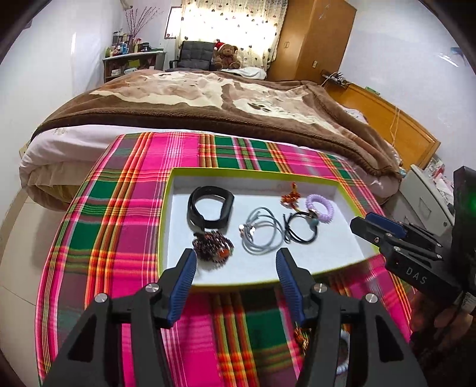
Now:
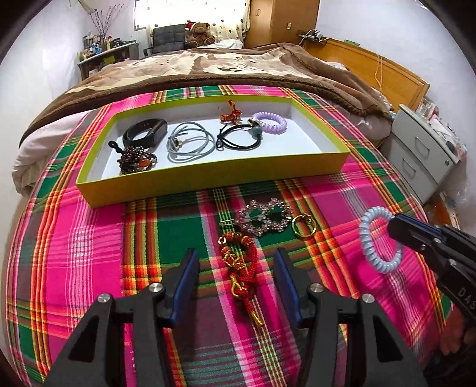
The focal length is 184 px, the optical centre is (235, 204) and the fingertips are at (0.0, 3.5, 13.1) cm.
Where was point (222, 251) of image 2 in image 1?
[298, 338]
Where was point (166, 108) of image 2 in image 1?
[230, 176]
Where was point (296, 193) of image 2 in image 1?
[340, 286]
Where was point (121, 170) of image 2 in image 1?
[198, 255]
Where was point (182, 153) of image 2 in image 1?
[257, 246]
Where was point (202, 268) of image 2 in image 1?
[282, 351]
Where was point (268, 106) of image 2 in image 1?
[318, 187]
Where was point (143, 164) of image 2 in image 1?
[223, 254]
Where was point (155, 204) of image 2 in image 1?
[240, 299]
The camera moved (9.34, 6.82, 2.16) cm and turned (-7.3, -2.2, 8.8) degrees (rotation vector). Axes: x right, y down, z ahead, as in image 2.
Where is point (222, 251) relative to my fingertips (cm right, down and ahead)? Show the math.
In image 1: (298, 338)
Lens distortion: too large to triangulate
Depth: about 12.8 cm
Right of the camera = (x - centre x) * depth / focal length = (222 - 235) * 12.8 / 184 = -0.9 cm
Down from the camera = (y - centre y) * depth / focal length = (251 - 204) * 12.8 / 184 = 3.3 cm
Offset = (right, down, depth) - fingertips = (-0.9, 3.3, 12.8) - (0.0, 3.5, 13.1) = (-0.9, -0.2, -0.3) cm
Between the fingers? yes
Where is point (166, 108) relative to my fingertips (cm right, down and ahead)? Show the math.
In image 1: (230, 176)
Lens distortion: too large to triangulate
Depth: about 22.1 cm
Right of the camera: about -9.8 cm
Down from the camera: about -13.7 cm
Offset = (right, down, depth) - fingertips = (-9.8, -13.7, 22.1) - (0.0, 3.5, 13.1) = (-9.8, -17.2, 9.0) cm
Between the fingers? no
